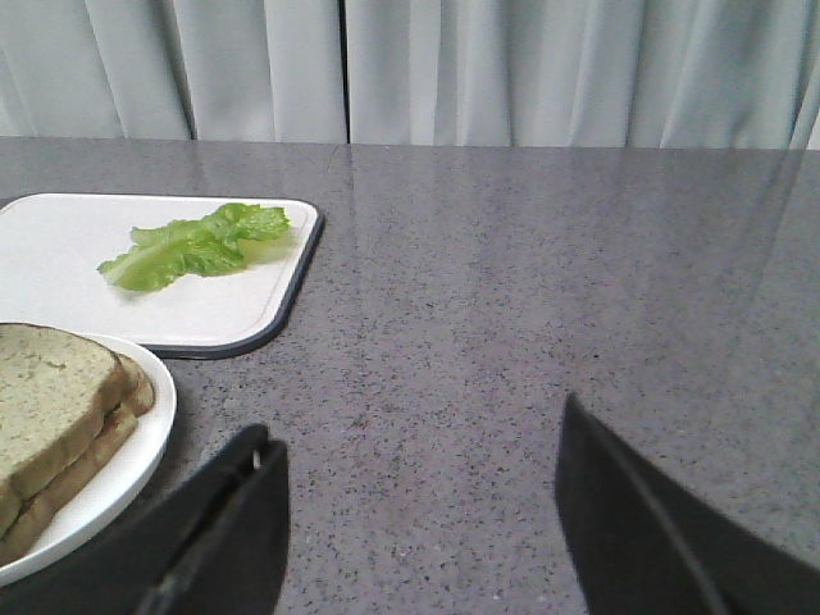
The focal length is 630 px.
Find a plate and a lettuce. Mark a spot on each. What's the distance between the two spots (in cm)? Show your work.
Plate: pixel (112, 490), depth ~ 32.5 cm
Lettuce: pixel (209, 246), depth ~ 51.3 cm
Offset in the image plane ~ 13.8 cm
Depth offset = 51.3 - 32.5 = 18.8 cm
Total distance = sqrt(offset in the image plane**2 + depth offset**2) = sqrt(13.8**2 + 18.8**2) = 23.3 cm
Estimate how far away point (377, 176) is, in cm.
69.8
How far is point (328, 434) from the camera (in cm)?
36.5
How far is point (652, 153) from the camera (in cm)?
75.6
